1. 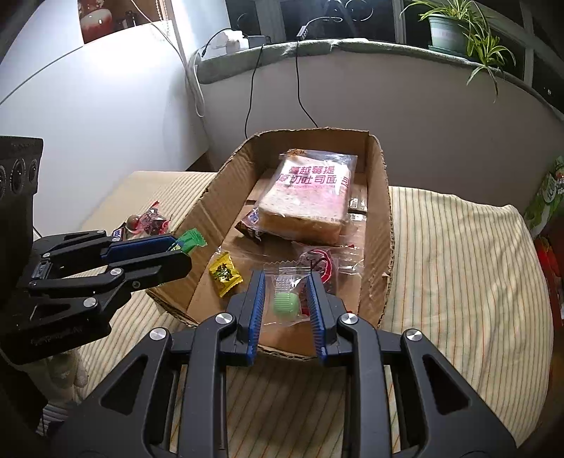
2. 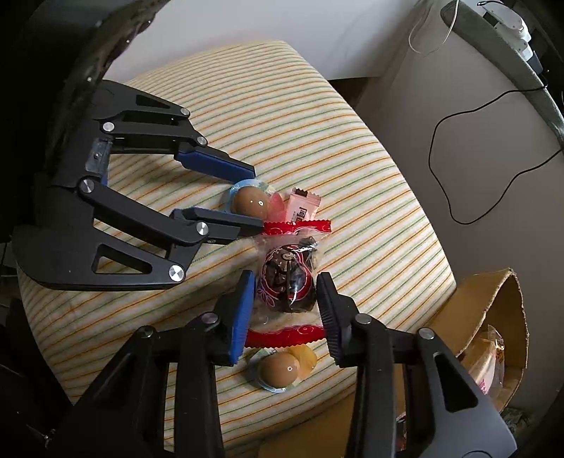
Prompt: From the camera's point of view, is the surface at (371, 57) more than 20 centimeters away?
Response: yes

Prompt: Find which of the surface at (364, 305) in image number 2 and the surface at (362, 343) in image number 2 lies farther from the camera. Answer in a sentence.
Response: Looking at the surface at (364, 305) in image number 2 and the surface at (362, 343) in image number 2, the one further back is the surface at (364, 305) in image number 2.

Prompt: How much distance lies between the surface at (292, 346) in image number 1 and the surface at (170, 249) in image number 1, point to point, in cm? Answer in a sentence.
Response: The Euclidean distance from the surface at (292, 346) in image number 1 to the surface at (170, 249) in image number 1 measures 11.7 centimeters.

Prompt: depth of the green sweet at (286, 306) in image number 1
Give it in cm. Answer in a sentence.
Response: The depth of the green sweet at (286, 306) in image number 1 is 10.3 centimeters.

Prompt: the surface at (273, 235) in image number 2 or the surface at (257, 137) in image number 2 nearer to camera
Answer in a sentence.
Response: From the camera's viewpoint, the closer of the surface at (273, 235) in image number 2 and the surface at (257, 137) in image number 2 is the surface at (273, 235) in image number 2.

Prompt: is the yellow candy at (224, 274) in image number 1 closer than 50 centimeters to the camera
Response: yes

